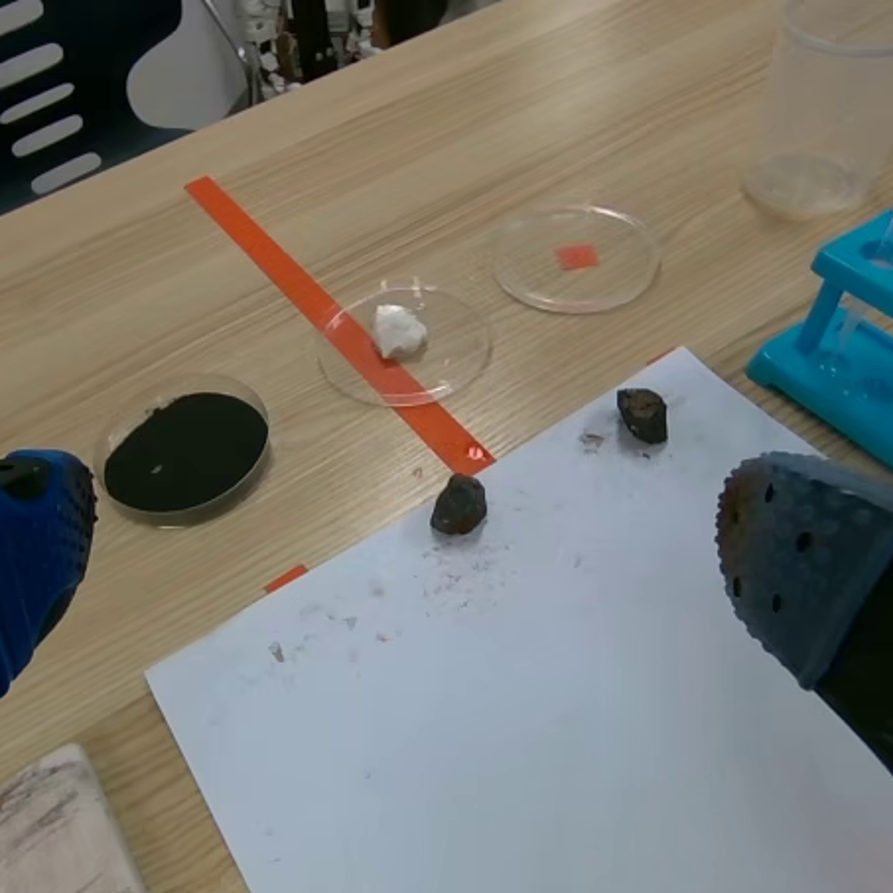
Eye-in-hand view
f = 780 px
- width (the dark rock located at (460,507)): 23 mm
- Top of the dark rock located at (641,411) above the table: 19 mm
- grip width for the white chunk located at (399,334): 27 mm
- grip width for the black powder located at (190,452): 78 mm
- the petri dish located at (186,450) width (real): 95 mm
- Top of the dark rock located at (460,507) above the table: 20 mm
